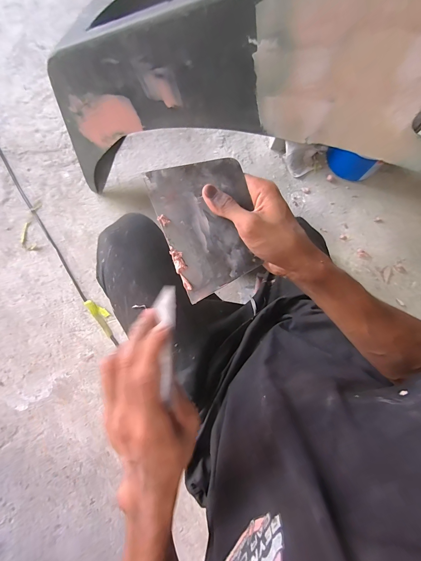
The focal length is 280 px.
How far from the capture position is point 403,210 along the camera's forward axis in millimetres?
879

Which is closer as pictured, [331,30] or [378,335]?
[331,30]

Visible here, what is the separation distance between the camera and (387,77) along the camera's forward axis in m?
0.281

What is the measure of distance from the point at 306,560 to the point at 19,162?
3.626 feet

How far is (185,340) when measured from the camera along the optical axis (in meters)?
0.430

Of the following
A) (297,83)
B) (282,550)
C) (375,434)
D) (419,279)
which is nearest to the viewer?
(282,550)

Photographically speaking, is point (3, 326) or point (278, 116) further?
point (3, 326)

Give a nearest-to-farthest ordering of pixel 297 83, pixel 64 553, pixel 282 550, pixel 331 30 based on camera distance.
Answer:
pixel 282 550, pixel 331 30, pixel 297 83, pixel 64 553

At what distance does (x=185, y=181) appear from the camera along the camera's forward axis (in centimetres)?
28.4

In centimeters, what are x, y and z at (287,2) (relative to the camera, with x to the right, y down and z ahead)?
(7.2, -26.1, 25.9)

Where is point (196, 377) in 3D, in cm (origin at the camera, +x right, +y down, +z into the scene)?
(-2.1, 14.9, 42.4)

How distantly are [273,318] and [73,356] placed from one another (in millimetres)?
574

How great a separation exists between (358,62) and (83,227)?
778 mm

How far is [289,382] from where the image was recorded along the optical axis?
40.1 centimetres

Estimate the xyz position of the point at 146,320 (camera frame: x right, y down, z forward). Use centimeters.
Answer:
(-5.9, 3.7, 25.4)

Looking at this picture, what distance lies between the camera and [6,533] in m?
0.684

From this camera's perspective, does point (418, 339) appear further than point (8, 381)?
No

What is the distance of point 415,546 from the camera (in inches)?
5.91

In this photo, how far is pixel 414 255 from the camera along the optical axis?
0.858 metres

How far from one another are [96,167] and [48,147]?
31.6 centimetres

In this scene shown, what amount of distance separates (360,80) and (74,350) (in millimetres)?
830

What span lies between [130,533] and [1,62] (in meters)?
1.465

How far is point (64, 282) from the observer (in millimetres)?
794
